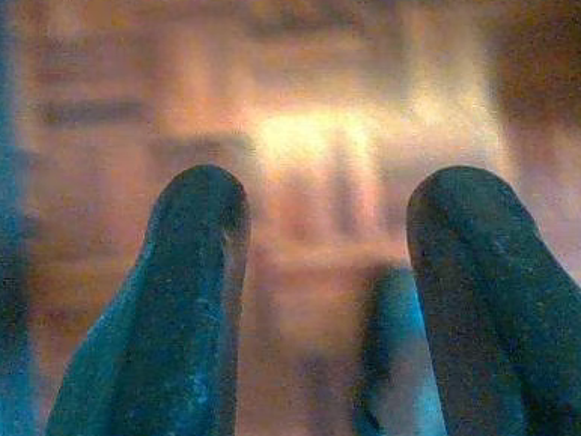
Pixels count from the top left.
Prompt: Please report the distance between the lens and the spot at pixel (x=9, y=127). [centimeters] Roughly is fine. Just the number.
Response: 59

Prompt: In this picture, how far from the camera is the spot at pixel (x=414, y=20)? [centimeters] Roughly is fine. Just the number.
Response: 62

Prompt: Which lies at the greater depth: the spot at pixel (x=498, y=311) or the spot at pixel (x=307, y=343)?
Response: spot at pixel (x=307, y=343)

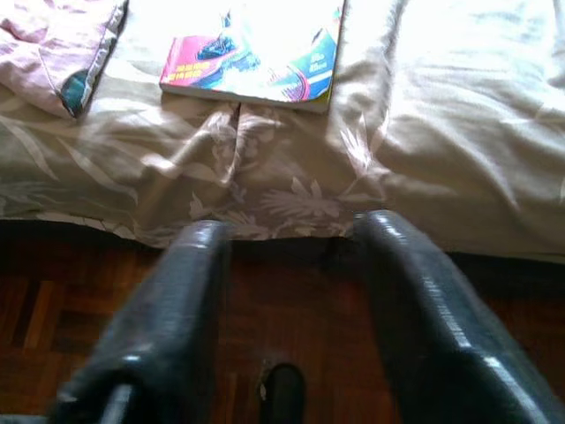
Prompt: Please report the distance between the lens and the spot at pixel (x=108, y=41). [centimeters] Roughly is fine. Just the number.
Response: 27

Prompt: In this picture, how far from the camera is the colourful book at (x=252, y=55)? [centimeters] Roughly is fine. Just the number.
Response: 26

Prompt: Which lies at the greater depth: the spot at pixel (x=209, y=223) or the spot at pixel (x=295, y=180)?
Response: spot at pixel (x=295, y=180)

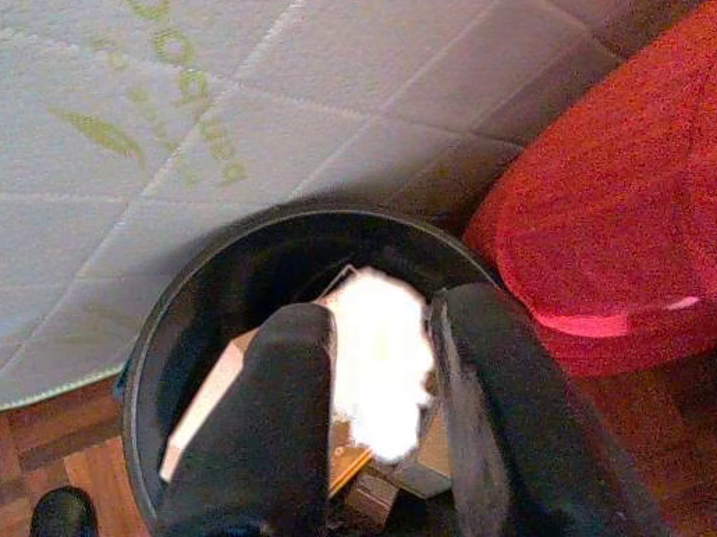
Prompt: Please report the distance between the lens and the round black bin at (x=188, y=324). [centimeters] Roughly is fine. Just the number.
Response: 39

Prompt: In this picture, how far from the camera is the spot at pixel (x=134, y=468)? [centimeters] Roughly is fine. Just the number.
Response: 34

Prompt: Which lies at the greater depth: the spot at pixel (x=109, y=423) or the spot at pixel (x=348, y=265)?
Response: spot at pixel (x=109, y=423)

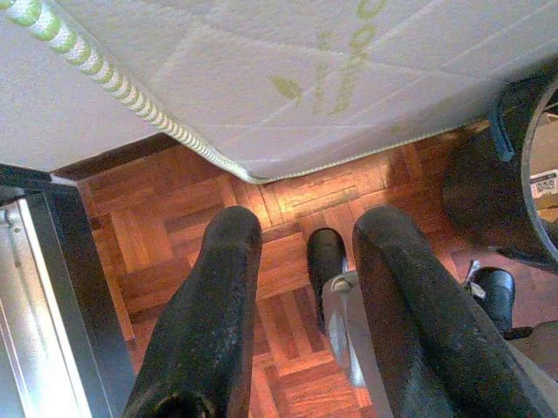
Prompt: Please report the distance between the lens and the parquet floor at (x=173, y=234). [centimeters] Roughly is fine. Just the number.
Response: 65

Prompt: In this picture, how far from the camera is the spot at pixel (x=222, y=66)? [centimeters] Roughly is fine. Just the number.
Response: 16

Prompt: Which lies at the greater depth: the spot at pixel (x=60, y=194) or the spot at pixel (x=138, y=106)?
Response: spot at pixel (x=60, y=194)

